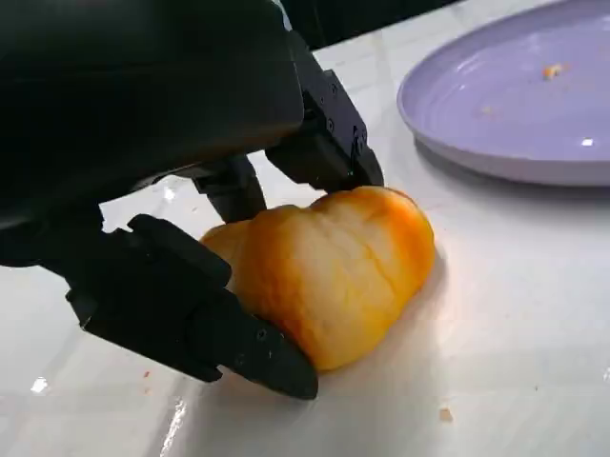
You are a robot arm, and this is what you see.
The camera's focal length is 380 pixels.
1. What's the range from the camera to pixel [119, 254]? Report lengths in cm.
8.0cm.
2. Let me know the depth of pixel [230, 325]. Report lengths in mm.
96mm.
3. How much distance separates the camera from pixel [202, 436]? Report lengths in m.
0.132m.
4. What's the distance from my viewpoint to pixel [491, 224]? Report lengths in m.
0.160m.
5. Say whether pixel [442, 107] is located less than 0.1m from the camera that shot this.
No.
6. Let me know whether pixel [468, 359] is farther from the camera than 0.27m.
No.
